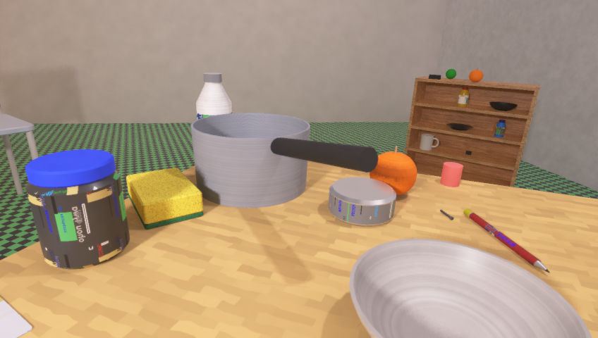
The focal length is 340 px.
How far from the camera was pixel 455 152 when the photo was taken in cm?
203.1

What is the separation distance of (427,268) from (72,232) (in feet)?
1.038

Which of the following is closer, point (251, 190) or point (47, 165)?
point (47, 165)

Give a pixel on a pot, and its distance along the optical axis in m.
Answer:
[260, 160], 0.432 m

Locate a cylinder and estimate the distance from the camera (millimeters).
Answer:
(451, 174), 540 millimeters

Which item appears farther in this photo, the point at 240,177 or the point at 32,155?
the point at 32,155

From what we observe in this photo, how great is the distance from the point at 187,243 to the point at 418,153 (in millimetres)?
2109

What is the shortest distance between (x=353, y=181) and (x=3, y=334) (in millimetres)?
372

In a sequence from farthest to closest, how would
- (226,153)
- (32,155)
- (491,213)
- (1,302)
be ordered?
(32,155)
(491,213)
(226,153)
(1,302)

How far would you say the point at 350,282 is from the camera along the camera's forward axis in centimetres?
25.2

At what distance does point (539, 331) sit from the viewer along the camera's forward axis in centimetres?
24.3

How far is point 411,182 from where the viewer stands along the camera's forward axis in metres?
0.481

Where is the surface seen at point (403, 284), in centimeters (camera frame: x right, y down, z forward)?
(9.1, 10.0, 29.7)

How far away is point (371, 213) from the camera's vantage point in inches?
15.96

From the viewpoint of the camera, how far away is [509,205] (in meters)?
0.488

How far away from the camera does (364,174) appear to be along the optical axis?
1.931ft

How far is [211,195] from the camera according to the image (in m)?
0.463

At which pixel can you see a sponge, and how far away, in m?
(163, 197), 0.399 m

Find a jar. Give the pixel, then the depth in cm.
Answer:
(77,208), 29.9 cm

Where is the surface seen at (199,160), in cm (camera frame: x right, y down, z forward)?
(-13.2, -1.2, 45.9)

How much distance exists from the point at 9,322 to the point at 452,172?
549mm
